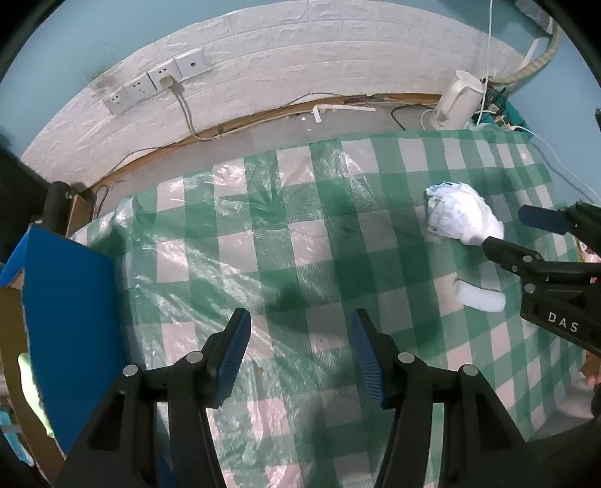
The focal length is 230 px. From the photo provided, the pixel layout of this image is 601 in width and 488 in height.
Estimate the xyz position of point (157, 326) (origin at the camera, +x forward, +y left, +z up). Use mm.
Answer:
(158, 117, -61)

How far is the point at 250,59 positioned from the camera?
462 mm

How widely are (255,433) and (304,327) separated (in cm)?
10.2

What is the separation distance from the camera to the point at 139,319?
0.157 metres

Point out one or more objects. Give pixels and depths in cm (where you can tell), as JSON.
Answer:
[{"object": "blue box", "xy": [68, 319]}, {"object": "white kettle", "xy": [456, 101], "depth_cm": 48.1}]

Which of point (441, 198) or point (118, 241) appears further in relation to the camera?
point (118, 241)

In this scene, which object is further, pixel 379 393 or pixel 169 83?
pixel 169 83

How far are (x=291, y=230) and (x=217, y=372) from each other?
13.5 cm

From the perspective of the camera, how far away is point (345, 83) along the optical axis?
61.2 centimetres

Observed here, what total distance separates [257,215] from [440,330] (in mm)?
191

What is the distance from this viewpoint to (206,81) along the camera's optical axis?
1.605 ft

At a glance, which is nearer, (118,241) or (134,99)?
(118,241)

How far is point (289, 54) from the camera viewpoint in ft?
1.554

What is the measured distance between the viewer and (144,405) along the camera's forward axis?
5.0cm

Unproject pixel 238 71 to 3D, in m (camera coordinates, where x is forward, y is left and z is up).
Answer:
(0.492, 0.173, 0.521)

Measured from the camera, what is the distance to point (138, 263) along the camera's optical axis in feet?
0.561

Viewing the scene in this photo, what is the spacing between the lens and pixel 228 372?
77mm

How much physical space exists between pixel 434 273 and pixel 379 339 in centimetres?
13.2
